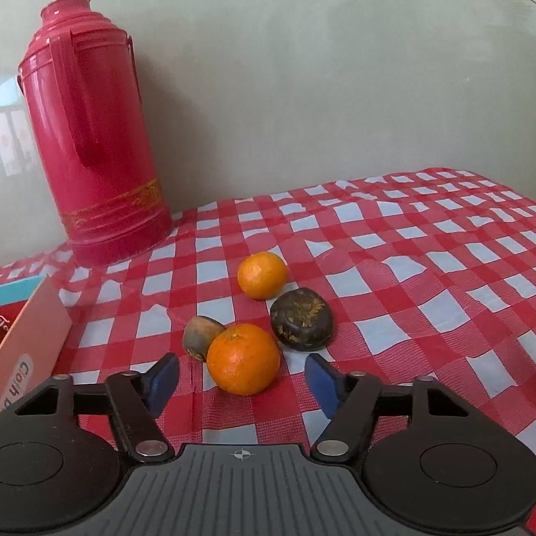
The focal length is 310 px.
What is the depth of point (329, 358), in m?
0.185
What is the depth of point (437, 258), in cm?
25.1
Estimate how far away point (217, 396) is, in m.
0.177
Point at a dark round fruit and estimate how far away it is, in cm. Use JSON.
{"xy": [300, 317], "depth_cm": 19.0}
